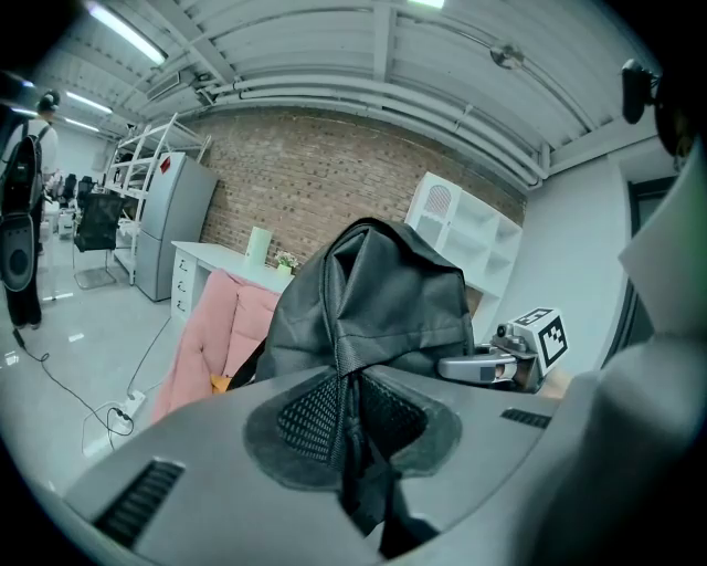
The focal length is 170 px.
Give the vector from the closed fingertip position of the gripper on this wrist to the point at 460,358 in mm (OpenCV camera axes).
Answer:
(127, 41, 66)

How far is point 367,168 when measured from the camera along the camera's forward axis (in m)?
1.36

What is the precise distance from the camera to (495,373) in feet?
0.47

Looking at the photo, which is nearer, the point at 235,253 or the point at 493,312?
the point at 493,312

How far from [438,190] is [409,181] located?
1.323ft

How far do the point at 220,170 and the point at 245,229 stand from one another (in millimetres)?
896

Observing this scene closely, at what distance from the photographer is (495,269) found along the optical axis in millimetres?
1276

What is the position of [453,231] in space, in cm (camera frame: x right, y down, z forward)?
(78.8, -39.9, 114.3)

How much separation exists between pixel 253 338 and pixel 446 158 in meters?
2.08

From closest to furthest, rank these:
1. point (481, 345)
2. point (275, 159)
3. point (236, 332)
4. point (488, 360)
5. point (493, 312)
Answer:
1. point (488, 360)
2. point (481, 345)
3. point (236, 332)
4. point (493, 312)
5. point (275, 159)

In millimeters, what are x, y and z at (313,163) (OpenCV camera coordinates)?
(-371, -1159, 1383)

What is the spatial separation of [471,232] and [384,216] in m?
0.79

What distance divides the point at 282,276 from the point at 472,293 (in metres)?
1.74

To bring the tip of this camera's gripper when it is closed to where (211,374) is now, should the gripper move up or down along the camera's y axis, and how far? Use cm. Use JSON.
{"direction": "down", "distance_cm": 24.4}

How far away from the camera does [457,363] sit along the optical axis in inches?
6.52

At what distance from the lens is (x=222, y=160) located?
4.635ft

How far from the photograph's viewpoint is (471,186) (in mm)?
1302

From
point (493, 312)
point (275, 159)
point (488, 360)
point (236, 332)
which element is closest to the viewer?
point (488, 360)

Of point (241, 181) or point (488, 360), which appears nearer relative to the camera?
point (488, 360)

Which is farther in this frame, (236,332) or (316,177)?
(316,177)

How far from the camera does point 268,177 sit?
1.42m

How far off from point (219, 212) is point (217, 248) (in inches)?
18.83

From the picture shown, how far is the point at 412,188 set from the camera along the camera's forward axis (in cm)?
135.8

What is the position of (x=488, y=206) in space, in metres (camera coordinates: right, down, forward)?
(1.108, -0.622, 1.050)

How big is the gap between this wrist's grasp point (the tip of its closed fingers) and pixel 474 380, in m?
0.16

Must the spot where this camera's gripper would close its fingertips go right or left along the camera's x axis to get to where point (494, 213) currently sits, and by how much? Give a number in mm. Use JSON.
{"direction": "right", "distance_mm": 1182}

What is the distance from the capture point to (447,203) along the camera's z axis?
1.06m
